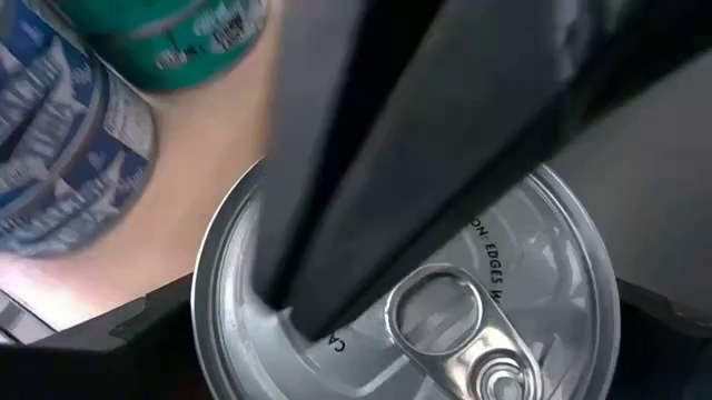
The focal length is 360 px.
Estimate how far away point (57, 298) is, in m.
0.140
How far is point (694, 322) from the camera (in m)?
0.063
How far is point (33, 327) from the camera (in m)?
0.138
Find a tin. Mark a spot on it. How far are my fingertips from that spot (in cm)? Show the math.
Where the fingertips would meet: at (392, 266), depth ~ 11.0 cm
Tin: at (164, 56), depth ~ 15.3 cm
Ahead = object depth - fingertip depth = 15.3 - 11.0 = 4.3 cm
Right of the fingertips ~ -9.4 cm
Down from the fingertips ~ -8.2 cm
Distance = sqrt(ahead**2 + right**2 + down**2) = sqrt(4.3**2 + (-9.4)**2 + (-8.2)**2) = 13.2 cm
